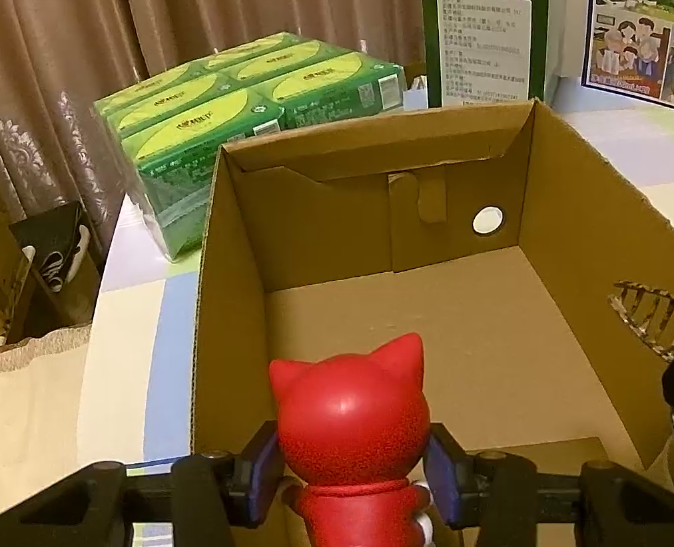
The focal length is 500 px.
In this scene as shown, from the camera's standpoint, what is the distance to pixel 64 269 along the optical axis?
49.10 inches

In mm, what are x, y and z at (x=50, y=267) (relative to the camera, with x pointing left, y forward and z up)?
(805, 1234, 29)

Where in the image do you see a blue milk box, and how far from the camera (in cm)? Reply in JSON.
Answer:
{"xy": [668, 8], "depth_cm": 47.5}

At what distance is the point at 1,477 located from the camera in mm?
568

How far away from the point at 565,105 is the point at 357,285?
1.366 feet

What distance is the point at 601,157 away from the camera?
24.2 cm

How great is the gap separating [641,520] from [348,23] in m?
1.430

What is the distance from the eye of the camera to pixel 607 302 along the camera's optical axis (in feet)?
0.859

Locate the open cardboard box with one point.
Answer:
[236,262]

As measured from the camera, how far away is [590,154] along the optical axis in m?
0.251

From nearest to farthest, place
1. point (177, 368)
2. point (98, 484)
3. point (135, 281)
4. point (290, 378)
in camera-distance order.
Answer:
point (98, 484) → point (290, 378) → point (177, 368) → point (135, 281)

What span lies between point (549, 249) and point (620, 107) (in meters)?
0.390

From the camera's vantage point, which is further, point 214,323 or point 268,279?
point 268,279

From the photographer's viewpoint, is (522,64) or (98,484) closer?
(98,484)

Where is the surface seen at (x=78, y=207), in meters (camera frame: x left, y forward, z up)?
(0.824, 1.433, 0.221)

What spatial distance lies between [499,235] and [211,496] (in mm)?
333

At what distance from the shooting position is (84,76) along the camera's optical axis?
4.053ft

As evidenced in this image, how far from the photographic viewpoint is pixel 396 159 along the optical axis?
12.26 inches

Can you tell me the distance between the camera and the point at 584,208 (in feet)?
0.887
